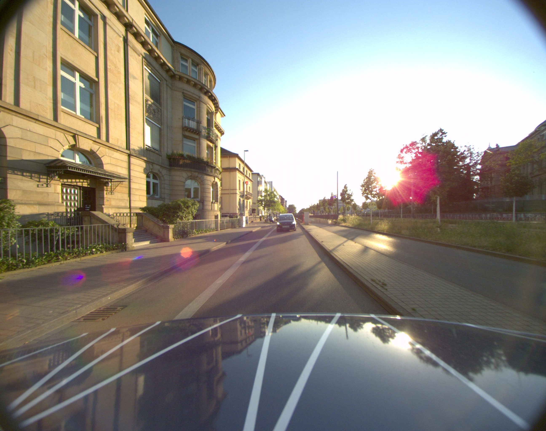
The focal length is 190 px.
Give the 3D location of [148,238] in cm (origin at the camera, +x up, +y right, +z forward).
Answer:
(-111, -674, 1031)

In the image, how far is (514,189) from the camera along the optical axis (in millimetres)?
19528

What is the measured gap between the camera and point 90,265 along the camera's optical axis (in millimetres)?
6010

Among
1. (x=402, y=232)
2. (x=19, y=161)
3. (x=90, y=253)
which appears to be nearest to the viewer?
(x=90, y=253)

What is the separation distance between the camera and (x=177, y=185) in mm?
16232

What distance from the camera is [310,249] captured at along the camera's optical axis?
8.92 meters

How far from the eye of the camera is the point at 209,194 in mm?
18334

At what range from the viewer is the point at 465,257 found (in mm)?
6593

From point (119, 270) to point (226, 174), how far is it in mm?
31516

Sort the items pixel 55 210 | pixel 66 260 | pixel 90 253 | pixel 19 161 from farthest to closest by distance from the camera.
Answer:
pixel 55 210, pixel 19 161, pixel 90 253, pixel 66 260

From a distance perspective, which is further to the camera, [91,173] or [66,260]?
[91,173]

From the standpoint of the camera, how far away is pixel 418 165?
11.7m

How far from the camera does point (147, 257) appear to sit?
7.33 meters

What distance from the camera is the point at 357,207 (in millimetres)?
69917

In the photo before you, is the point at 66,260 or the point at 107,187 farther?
the point at 107,187

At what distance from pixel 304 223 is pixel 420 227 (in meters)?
14.0

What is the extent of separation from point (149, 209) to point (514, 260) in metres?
15.7

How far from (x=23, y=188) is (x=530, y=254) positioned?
58.9 feet

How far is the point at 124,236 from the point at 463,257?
12.6 m

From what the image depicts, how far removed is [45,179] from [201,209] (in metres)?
9.96

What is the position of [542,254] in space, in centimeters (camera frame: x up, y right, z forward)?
(-117, 843, 603)

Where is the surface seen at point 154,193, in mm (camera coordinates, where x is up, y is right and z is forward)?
(1968, -9625, 15465)

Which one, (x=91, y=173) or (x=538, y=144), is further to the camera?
(x=538, y=144)
